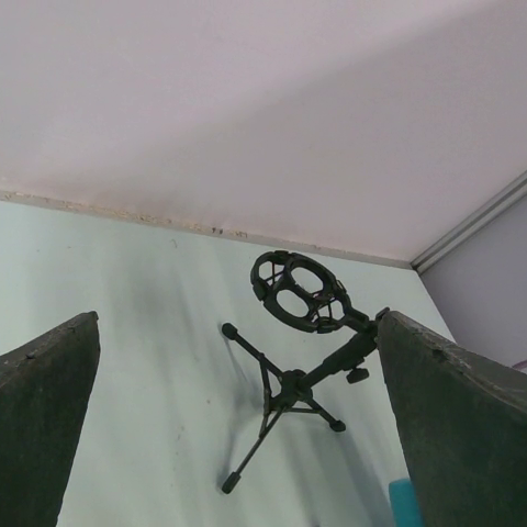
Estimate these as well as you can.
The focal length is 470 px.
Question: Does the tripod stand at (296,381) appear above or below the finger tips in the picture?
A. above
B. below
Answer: B.

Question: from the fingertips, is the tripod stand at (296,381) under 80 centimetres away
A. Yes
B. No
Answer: A.

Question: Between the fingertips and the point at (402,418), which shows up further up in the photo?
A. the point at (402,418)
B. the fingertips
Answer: B.

